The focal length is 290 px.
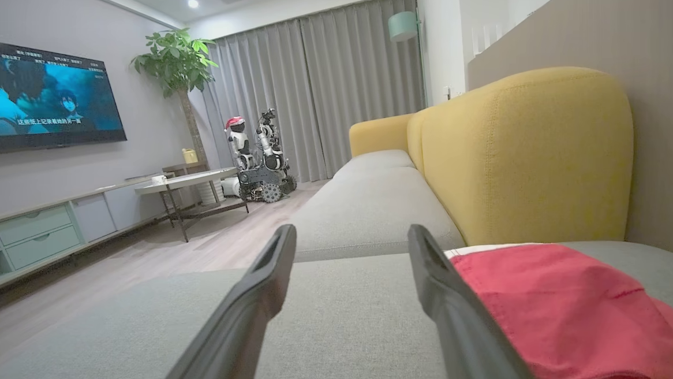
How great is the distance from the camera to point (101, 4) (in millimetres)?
2739

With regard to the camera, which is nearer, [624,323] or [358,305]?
[624,323]

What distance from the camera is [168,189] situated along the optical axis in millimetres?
2119

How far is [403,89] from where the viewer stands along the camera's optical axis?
356.9 centimetres

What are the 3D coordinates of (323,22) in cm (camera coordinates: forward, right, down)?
(360.1, -15.4, -202.9)

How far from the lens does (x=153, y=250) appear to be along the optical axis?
6.932ft

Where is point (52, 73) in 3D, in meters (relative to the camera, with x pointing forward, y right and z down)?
(2.192, -2.146, -0.876)

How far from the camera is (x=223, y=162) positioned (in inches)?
161.86

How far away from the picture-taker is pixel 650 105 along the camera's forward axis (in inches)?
19.75

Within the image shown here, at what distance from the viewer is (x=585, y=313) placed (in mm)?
205

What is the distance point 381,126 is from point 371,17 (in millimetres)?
1524

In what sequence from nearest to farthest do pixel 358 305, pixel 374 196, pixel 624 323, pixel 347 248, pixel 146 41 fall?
pixel 624 323, pixel 358 305, pixel 347 248, pixel 374 196, pixel 146 41

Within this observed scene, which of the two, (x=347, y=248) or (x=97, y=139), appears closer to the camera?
(x=347, y=248)

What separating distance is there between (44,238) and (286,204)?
68.15 inches

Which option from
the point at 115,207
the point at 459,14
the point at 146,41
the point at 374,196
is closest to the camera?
the point at 374,196

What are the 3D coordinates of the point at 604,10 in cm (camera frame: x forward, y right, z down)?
(60.0, 59.0, -39.8)

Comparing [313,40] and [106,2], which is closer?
[106,2]

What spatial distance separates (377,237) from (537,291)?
1.676 ft

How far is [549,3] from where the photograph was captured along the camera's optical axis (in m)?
0.824

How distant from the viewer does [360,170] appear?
1831 millimetres

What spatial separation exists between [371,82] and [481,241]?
3.290 m

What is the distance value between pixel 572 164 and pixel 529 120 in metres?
0.126

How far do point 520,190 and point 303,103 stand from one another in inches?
138.09
